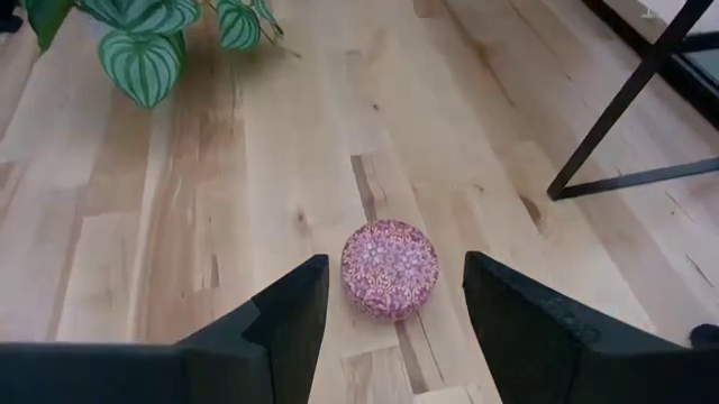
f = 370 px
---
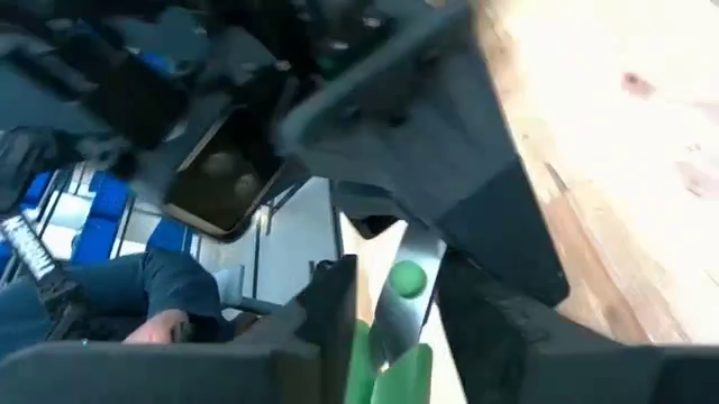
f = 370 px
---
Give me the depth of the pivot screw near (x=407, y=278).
I'd say 10.6 cm.

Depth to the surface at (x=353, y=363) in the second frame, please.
10.2 cm.

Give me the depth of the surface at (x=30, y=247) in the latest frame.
Somewhere near 51.6 cm.

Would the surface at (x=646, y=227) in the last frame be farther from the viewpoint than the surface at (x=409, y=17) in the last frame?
Yes

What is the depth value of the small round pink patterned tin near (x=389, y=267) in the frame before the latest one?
About 22.7 cm.

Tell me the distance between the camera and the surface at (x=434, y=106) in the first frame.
Its depth is about 36.7 cm.

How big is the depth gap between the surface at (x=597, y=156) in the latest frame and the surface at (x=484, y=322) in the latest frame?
Close to 16.3 cm.

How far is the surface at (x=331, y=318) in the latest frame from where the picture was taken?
6.7 cm or so.

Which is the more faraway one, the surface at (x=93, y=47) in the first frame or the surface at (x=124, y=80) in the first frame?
Looks like the surface at (x=93, y=47) in the first frame.

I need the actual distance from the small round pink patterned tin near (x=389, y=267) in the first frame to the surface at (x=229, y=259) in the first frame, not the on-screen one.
Close to 12.5 cm.

